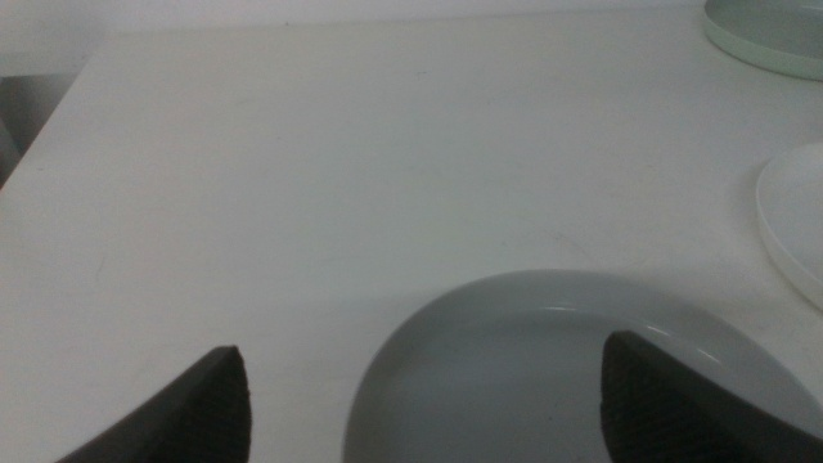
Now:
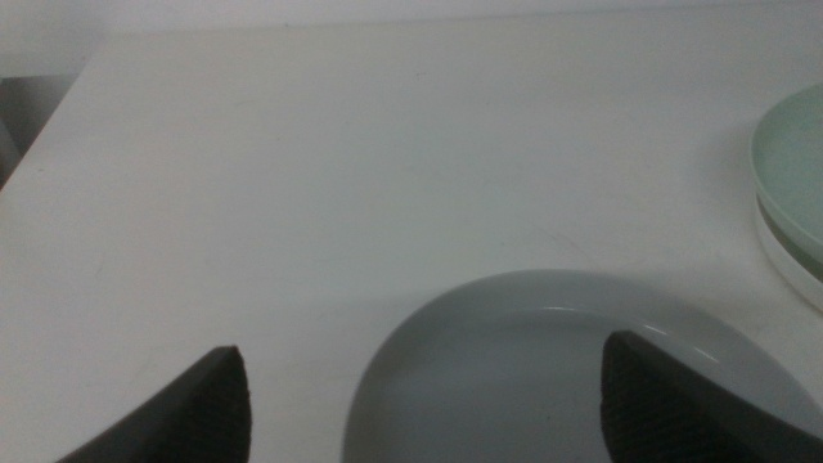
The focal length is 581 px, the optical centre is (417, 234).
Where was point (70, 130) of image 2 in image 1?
[69, 129]
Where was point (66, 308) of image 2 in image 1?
[66, 308]
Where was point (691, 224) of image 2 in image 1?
[692, 223]
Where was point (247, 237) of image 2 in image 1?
[247, 236]
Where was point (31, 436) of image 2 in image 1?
[31, 437]
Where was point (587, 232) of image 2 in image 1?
[588, 231]
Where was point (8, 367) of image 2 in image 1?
[8, 367]
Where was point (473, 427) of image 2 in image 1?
[474, 428]
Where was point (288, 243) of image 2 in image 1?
[289, 243]
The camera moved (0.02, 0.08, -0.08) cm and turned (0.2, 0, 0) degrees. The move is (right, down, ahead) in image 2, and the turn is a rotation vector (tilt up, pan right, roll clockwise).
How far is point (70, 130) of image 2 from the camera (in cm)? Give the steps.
Same point in image 1: (69, 129)
Lens distortion: small
Corrected for the turn = (69, 129) rotated by (-0.2, 0, 0) degrees = (69, 131)
Parallax in x = 69 - 70 = -1 px, too small to triangulate
Estimated depth ≈ 43.2 cm
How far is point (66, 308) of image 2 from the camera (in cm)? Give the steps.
Same point in image 1: (66, 308)
Lens distortion: small
Corrected for the turn = (66, 308) rotated by (-0.2, 0, 0) degrees = (66, 310)
Parallax in y = 310 - 308 = 2 px, too small to triangulate
Estimated depth ≈ 29.1 cm
